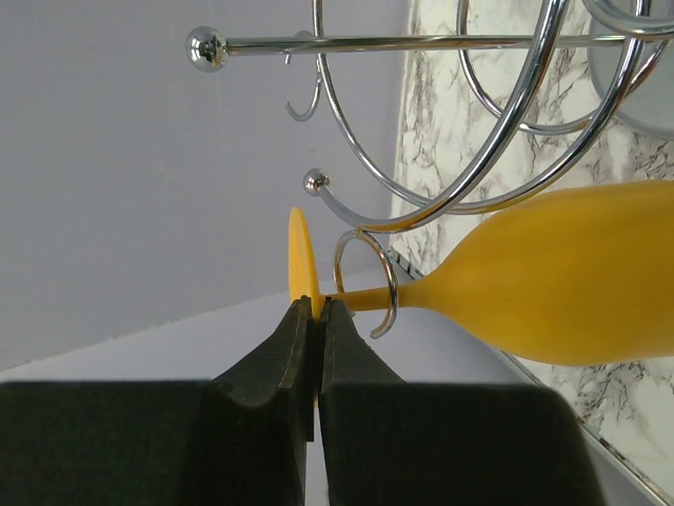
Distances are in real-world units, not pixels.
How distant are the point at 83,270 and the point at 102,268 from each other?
0.066ft

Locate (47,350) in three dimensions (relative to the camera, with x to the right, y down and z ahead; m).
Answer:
(-0.367, 0.116, 0.512)

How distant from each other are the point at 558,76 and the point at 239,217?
1.282 feet

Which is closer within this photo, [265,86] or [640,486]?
[640,486]

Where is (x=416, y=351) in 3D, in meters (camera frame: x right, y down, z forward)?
(0.100, 0.123, 0.545)

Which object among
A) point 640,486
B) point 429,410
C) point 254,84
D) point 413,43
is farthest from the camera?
point 254,84

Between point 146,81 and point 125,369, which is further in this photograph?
point 125,369

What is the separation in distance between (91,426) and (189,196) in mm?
508

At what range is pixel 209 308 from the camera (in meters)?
0.59

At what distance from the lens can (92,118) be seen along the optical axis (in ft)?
1.37

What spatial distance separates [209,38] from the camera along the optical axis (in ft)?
0.43

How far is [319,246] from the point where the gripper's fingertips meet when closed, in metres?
0.49

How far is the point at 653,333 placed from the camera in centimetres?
14.9

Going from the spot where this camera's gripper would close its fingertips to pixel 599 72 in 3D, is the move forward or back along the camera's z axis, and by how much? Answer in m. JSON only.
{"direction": "forward", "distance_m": 0.156}

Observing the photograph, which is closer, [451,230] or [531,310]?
[531,310]

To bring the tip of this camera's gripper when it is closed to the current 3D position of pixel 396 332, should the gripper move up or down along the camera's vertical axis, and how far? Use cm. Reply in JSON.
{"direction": "down", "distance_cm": 8.4}

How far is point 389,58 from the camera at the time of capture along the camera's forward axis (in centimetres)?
53.0

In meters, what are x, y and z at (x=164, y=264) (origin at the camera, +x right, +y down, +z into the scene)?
(-0.227, 0.007, 0.532)

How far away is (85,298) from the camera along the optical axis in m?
0.51

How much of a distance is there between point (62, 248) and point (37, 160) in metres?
0.10

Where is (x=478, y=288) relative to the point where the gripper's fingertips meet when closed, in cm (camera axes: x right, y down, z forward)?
(6.0, -0.7, 0.8)

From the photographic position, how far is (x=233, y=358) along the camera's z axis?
52.8cm

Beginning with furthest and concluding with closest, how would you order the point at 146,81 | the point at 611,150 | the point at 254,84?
the point at 254,84 > the point at 146,81 > the point at 611,150

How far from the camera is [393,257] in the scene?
694 millimetres

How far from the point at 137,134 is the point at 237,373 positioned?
44.1 centimetres

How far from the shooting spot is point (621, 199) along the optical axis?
0.16 m

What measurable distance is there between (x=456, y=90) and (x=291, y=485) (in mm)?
469
